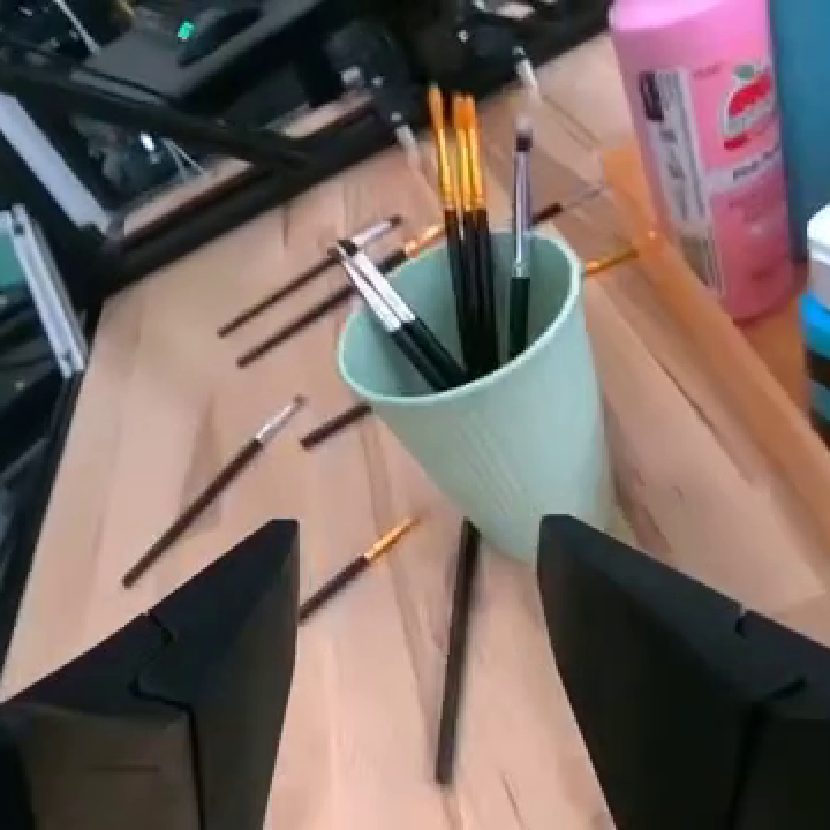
**Question:** What's the depth to the green ribbed cup at (501, 436) in cm?
**Answer:** Its depth is about 22.5 cm.

**Question:** What side-to-side motion aligns the claw with the green ribbed cup at (501, 436) in cm?
**Answer:** About 3.2 cm right.

**Question:** With 23 cm more along my pointing direction, would I still be short of the silver ferrule at (277, 423)? Reply YES or NO.
**Answer:** YES

**Question:** Align with the silver ferrule at (277, 423): left or right?
**Answer:** It's left for the silver ferrule at (277, 423).

**Question:** How far is the dark handle at (220, 483) displaced sideways from the gripper fingers in cm?
**Answer:** Best guess: 8.9 cm left.

**Question:** Along the gripper's pointing direction, would the dark handle at (220, 483) lie beyond a 19 cm advance? Reply YES or NO.
**Answer:** YES

